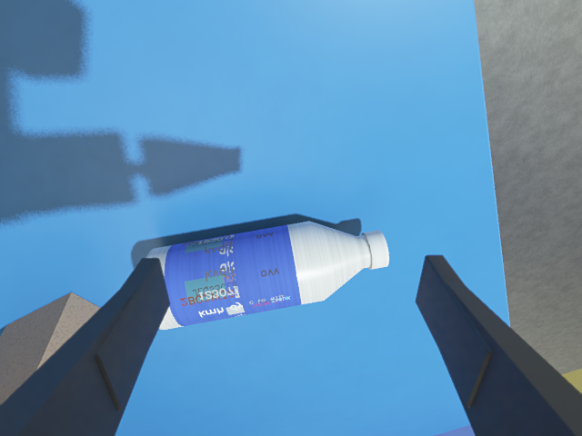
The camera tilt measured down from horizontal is 48 deg.
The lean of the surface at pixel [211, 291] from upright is 55 deg.
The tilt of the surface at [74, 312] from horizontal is 90 deg.
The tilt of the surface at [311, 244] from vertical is 19 deg.
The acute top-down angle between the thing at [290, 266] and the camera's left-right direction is 6 deg.
